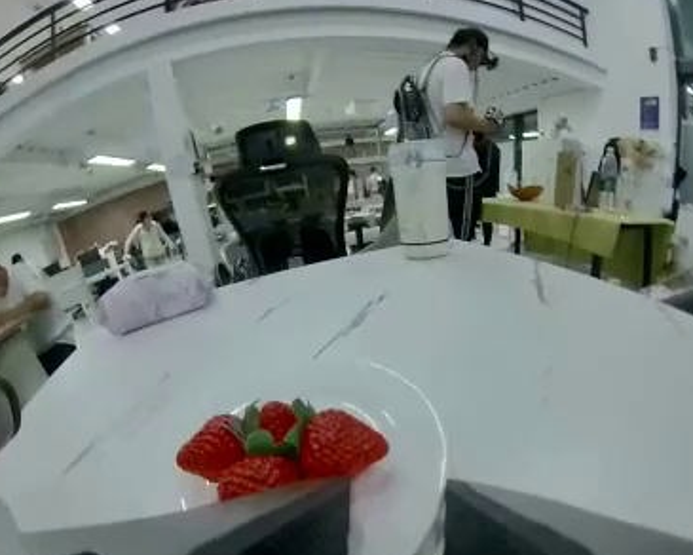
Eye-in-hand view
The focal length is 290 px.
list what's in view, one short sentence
Strawberries on a plate, a white table, a pale pouch, a white cylinder, a black office chair, a green-covered table and several people.
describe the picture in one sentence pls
A close view across a white marbled table with red strawberries on a plate, in a busy open office or lab with people in the background.
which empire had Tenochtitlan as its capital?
The Aztec Empire
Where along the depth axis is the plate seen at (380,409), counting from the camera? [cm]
15.3 centimetres
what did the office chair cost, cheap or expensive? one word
Unknown
